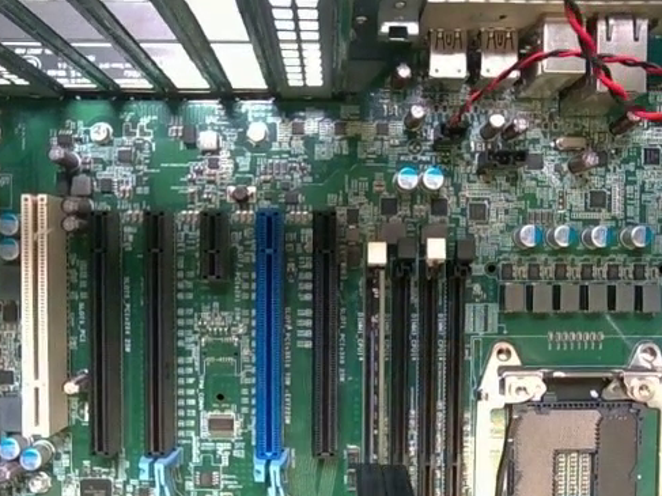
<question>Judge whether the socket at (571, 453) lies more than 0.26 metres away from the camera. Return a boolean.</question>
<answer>False</answer>
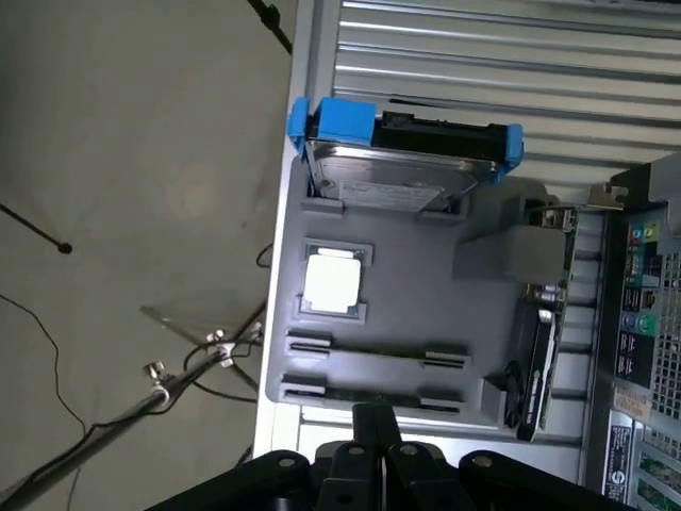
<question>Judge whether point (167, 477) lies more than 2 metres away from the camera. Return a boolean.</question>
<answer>False</answer>
